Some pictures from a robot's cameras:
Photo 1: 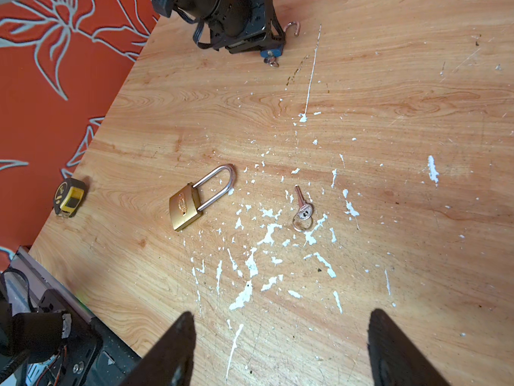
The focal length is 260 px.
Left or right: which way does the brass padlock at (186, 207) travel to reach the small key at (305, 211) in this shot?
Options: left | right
right

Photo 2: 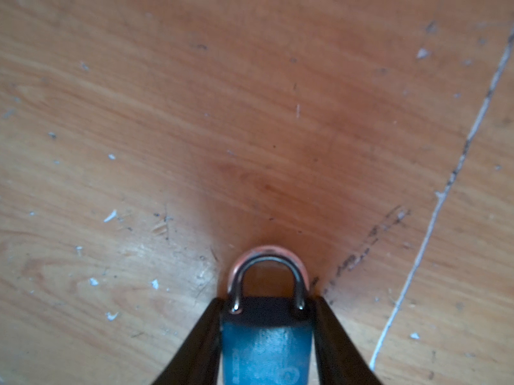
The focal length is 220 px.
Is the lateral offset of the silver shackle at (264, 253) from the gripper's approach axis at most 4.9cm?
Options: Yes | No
Yes

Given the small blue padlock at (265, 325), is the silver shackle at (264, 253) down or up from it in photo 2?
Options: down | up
up

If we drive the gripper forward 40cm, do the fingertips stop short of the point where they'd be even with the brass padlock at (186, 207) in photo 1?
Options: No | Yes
No

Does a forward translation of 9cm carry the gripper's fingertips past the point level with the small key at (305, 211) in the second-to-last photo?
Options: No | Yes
No

